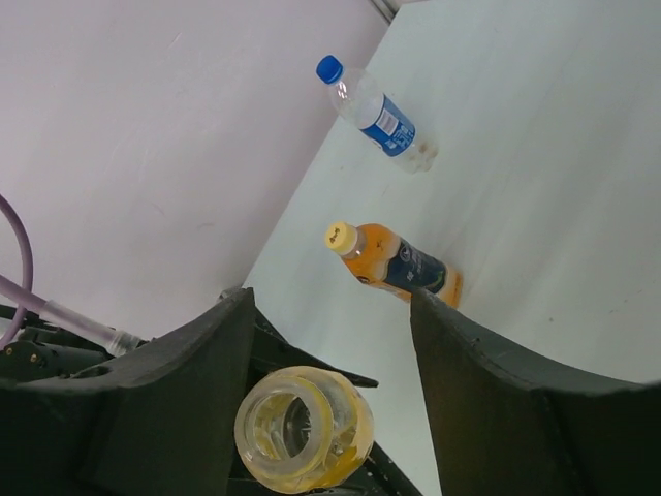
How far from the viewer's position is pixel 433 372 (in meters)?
0.12

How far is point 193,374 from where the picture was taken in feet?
0.29

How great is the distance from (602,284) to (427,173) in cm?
30.4

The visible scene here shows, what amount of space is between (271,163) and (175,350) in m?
0.83

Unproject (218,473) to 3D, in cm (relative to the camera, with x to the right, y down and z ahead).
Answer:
(-3.1, 5.9, 10.6)

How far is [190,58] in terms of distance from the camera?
0.72m

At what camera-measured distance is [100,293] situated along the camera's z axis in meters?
0.79

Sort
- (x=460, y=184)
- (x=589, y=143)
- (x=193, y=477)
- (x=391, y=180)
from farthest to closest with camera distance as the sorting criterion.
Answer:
1. (x=391, y=180)
2. (x=460, y=184)
3. (x=589, y=143)
4. (x=193, y=477)

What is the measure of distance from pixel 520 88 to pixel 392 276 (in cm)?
36.4

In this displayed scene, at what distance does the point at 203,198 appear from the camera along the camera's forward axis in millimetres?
833

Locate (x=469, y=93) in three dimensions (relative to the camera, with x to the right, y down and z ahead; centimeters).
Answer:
(21.3, -25.0, 63.9)

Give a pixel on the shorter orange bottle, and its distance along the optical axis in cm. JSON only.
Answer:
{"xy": [403, 267], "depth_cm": 43.1}

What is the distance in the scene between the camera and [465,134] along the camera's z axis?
0.61 m

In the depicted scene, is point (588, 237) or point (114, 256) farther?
point (114, 256)

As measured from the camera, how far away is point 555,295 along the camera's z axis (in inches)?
17.49

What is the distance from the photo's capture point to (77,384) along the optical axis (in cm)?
6.3

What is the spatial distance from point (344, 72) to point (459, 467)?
492 mm

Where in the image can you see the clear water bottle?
(380, 117)

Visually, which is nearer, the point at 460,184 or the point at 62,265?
the point at 460,184
